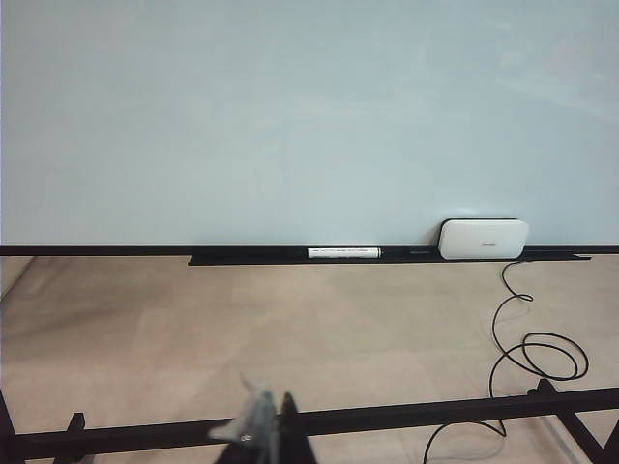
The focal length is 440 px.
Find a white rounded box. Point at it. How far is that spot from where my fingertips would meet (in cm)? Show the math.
Where the fingertips would meet: at (275, 408), depth: about 9.5 cm
White rounded box: at (484, 239), depth: about 64.1 cm
Forward = object depth - fingertip depth = 64.1 - 9.5 = 54.6 cm
Right of the fingertips: about 25.1 cm
Down from the fingertips: about -2.9 cm
Straight-line distance = sqrt(forward^2 + right^2 + down^2) = sqrt(54.6^2 + 25.1^2 + (-2.9)^2) = 60.2 cm
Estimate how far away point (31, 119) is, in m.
0.51
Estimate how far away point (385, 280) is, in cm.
185.3
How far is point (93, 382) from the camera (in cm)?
127.6
